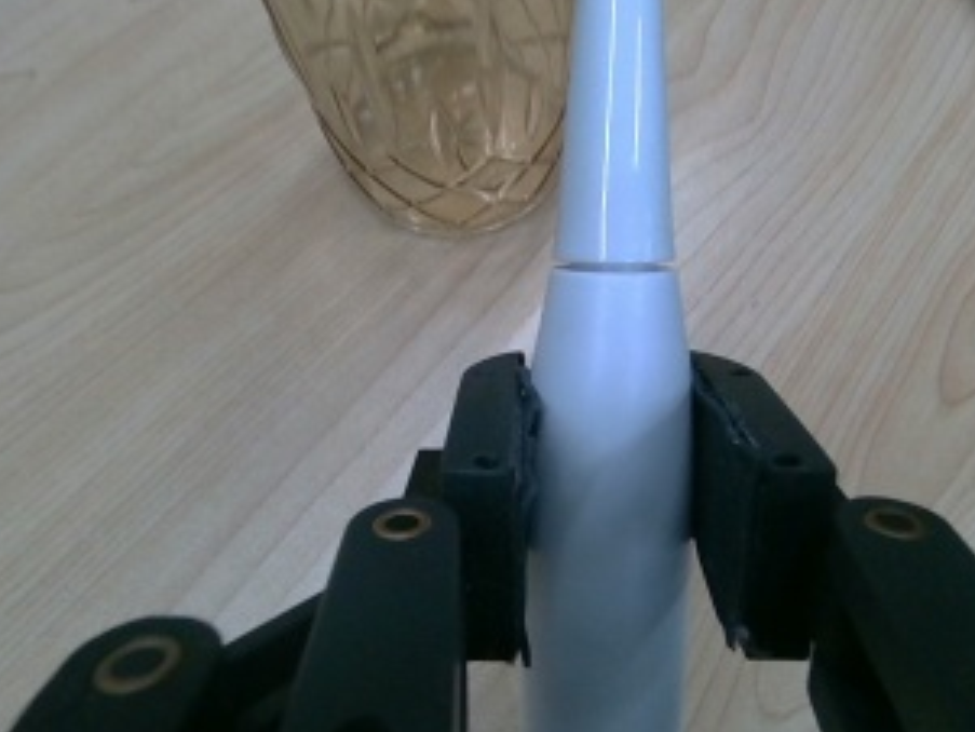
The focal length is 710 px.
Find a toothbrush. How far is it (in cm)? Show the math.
Position in the image: (610, 364)
Edges: (532, 371), (688, 374)
Size in pixels = √((688 − 532)² + (374 − 371)²) = 156 px
Actual size ≈ 2.1 cm
Depth = focal length × actual size / size in pixels = 710 × 2.1 / 156 = 9.6 cm
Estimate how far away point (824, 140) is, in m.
0.219
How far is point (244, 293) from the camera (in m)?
0.200
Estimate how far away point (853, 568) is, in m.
0.065
